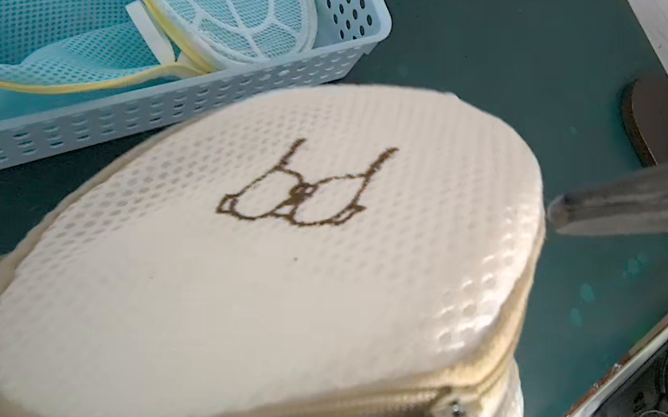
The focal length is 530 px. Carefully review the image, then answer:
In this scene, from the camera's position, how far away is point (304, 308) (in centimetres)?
12.2

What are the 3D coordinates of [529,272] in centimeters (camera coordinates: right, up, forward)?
(4.5, -1.4, 11.9)

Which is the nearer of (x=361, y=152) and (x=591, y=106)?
(x=361, y=152)

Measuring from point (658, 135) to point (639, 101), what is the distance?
0.04 meters

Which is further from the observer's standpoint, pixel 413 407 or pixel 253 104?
pixel 253 104

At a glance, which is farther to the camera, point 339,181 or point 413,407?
point 339,181

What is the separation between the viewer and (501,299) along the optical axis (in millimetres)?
113

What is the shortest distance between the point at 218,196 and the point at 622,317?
0.50 metres

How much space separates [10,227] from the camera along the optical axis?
15.70 inches

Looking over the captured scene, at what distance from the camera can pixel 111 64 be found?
382 mm

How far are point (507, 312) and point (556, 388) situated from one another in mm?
422

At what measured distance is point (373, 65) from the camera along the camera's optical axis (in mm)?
502

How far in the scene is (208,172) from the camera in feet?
0.49

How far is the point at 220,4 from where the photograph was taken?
0.43 meters

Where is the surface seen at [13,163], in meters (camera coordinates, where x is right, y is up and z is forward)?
(-0.199, 0.030, 0.400)

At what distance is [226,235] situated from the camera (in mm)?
138

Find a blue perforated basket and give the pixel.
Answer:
(193,110)

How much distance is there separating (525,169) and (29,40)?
378 millimetres
